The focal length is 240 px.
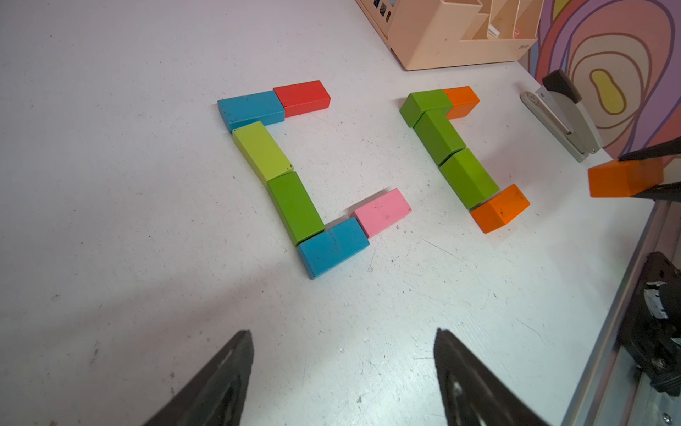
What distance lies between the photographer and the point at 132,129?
0.21m

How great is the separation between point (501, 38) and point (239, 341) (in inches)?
24.13

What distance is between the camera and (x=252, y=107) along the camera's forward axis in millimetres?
243

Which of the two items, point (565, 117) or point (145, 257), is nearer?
point (145, 257)

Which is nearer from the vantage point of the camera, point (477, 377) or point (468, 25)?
point (477, 377)

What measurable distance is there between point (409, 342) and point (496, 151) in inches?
11.79

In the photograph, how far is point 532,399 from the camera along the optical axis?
219 millimetres

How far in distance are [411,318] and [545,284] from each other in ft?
0.62

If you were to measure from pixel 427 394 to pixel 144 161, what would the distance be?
0.30m

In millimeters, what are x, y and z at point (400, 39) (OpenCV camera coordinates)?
(90, -241, 362)

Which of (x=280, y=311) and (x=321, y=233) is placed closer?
(x=280, y=311)

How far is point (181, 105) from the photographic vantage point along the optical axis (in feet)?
0.78

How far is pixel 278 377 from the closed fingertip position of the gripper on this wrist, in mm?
109

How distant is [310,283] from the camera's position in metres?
0.20

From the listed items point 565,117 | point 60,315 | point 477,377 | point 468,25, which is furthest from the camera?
point 565,117

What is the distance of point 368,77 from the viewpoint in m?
0.34

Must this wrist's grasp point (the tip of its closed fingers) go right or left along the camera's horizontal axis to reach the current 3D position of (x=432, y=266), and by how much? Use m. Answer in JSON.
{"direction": "right", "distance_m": 0.093}

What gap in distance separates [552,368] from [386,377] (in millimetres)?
183

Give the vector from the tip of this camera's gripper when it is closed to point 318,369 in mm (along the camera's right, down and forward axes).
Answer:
(-18, 63, 85)

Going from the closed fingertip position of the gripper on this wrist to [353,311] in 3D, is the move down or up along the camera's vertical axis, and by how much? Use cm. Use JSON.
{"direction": "down", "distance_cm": 3.2}

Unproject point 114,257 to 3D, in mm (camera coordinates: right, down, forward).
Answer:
(-165, 33, 172)

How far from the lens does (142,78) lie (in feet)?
0.78

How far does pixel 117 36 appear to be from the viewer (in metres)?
0.25

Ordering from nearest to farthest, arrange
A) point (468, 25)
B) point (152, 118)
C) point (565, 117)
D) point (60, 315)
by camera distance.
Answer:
point (60, 315), point (152, 118), point (468, 25), point (565, 117)

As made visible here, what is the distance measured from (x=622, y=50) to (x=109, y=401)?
0.82 m

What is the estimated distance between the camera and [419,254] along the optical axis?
24.7 cm

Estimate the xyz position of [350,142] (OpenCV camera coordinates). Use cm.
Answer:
(1.0, -7.5, 28.3)
